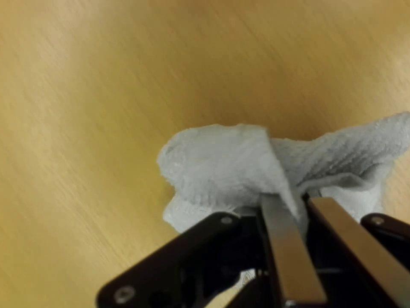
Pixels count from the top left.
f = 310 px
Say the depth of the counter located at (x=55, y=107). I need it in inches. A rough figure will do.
14 inches
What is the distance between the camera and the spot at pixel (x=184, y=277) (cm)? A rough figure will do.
9 centimeters
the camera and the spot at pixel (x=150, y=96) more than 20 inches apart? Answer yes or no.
no
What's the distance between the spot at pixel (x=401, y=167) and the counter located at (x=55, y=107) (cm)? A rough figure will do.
35 centimeters
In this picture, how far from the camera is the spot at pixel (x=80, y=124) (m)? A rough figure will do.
0.34 meters
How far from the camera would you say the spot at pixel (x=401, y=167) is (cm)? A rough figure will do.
28 centimeters
